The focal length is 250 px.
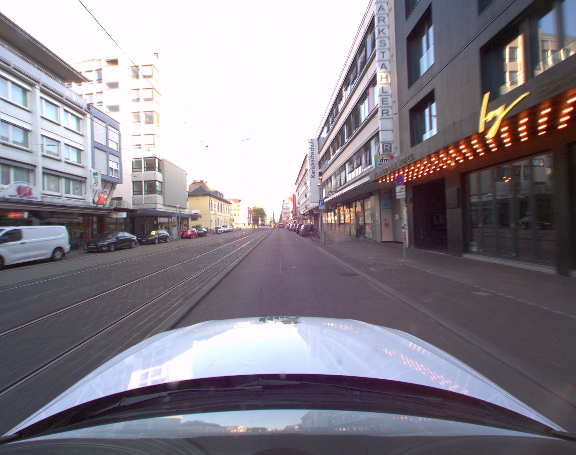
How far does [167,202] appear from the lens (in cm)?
3608

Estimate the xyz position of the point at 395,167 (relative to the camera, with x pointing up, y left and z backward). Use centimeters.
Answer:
(239, -427, -1019)

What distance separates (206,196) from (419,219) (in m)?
52.9

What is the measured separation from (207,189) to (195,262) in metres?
56.4

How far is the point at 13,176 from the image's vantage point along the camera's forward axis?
15.2 metres

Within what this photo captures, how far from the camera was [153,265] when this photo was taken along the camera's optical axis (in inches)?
378

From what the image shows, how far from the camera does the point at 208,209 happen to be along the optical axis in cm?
5828

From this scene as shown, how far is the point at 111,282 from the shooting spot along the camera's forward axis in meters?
6.64

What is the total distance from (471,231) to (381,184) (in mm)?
5870

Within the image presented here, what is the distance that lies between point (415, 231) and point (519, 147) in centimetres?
599

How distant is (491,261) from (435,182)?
4.44 metres

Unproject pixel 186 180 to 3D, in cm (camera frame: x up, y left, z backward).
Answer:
(832, 1830, -4386)

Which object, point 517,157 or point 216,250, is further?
point 216,250

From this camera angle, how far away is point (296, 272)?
8000 millimetres

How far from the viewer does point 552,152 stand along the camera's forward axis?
6.24 m

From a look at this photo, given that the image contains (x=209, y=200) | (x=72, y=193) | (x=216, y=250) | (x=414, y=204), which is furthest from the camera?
(x=209, y=200)

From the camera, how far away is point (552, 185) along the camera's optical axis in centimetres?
632

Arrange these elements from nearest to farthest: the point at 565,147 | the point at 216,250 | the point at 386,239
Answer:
the point at 565,147
the point at 216,250
the point at 386,239

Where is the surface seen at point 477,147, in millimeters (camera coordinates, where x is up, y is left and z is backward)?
(2250, -5342, -7320)

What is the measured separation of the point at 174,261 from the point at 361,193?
13618 millimetres

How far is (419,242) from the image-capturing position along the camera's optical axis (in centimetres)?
1255

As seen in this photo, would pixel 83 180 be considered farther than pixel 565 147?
Yes

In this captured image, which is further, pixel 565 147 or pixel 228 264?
pixel 228 264
